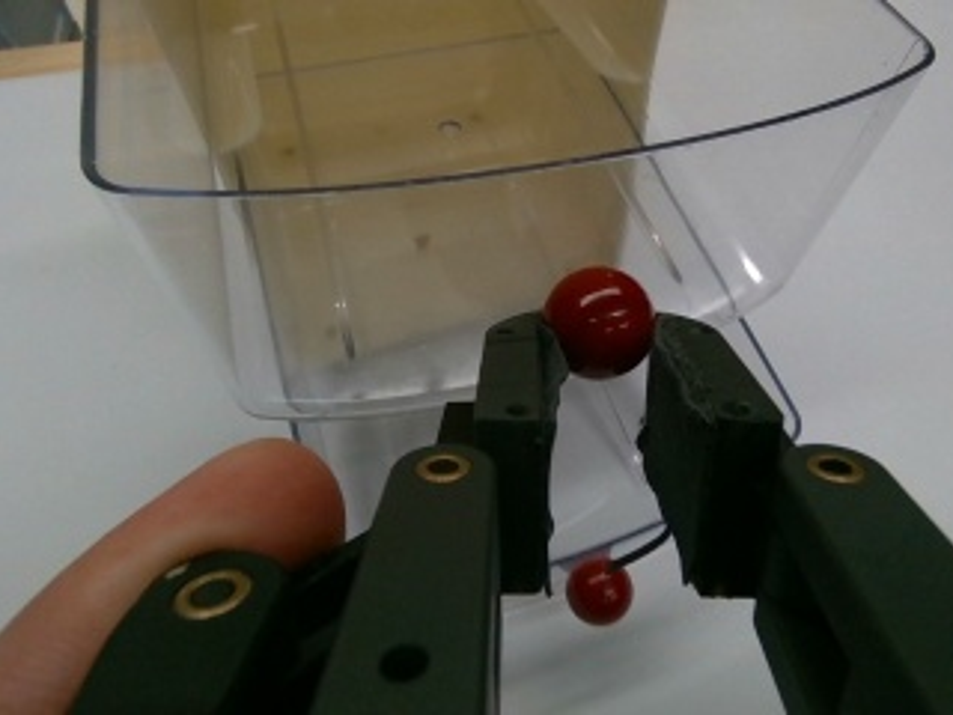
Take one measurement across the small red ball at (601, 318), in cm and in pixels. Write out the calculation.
Real size ≈ 1.9 cm
Opposite edges: (577, 273), (628, 368)
Size in pixels = √((628 - 577)² + (368 - 273)²) = 108 px
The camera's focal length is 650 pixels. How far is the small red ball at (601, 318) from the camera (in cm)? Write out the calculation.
Depth = focal length · real size / size in pixels = 650 · 1.9 / 108 = 11.4 cm
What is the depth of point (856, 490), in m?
0.070
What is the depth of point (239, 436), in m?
0.230
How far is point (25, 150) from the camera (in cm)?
33.3
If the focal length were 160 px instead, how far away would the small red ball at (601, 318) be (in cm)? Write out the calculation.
Depth = focal length · real size / size in pixels = 160 · 1.9 / 108 = 2.8 cm
